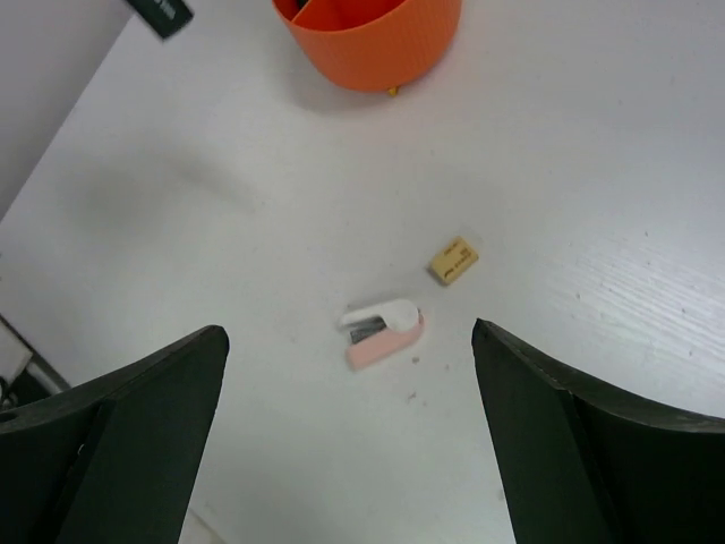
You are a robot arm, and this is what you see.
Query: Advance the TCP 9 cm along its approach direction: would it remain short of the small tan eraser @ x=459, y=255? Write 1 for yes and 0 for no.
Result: 1
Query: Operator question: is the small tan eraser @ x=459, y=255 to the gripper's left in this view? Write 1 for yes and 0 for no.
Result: 0
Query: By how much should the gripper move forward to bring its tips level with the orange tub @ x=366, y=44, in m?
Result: 0.264 m
